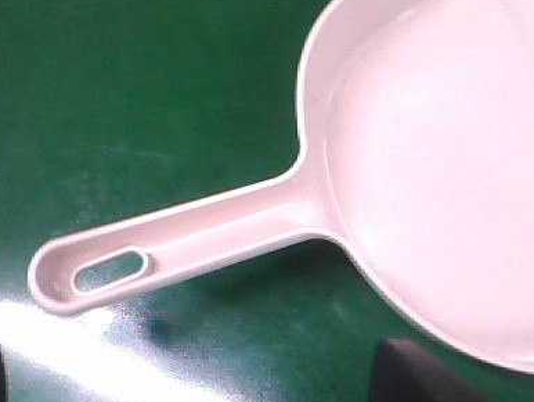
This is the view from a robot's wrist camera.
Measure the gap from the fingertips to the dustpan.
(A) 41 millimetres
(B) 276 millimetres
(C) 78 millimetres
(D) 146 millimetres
B
